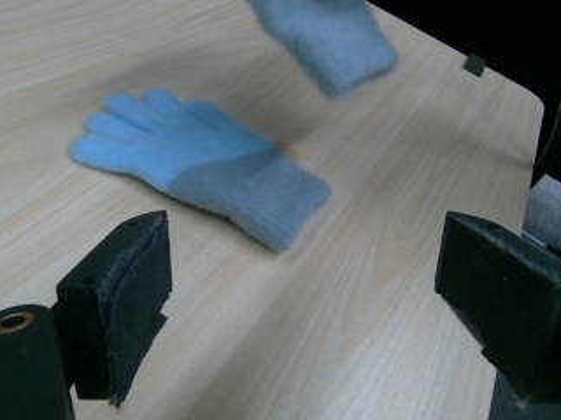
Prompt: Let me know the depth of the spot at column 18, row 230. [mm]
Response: about 159mm

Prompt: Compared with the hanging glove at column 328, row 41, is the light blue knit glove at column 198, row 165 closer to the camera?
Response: no

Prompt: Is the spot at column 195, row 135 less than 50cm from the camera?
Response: yes

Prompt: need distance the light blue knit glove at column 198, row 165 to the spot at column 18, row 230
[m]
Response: about 0.085m

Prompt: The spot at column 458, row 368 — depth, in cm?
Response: about 17.8cm

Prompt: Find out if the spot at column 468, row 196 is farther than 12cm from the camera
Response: yes

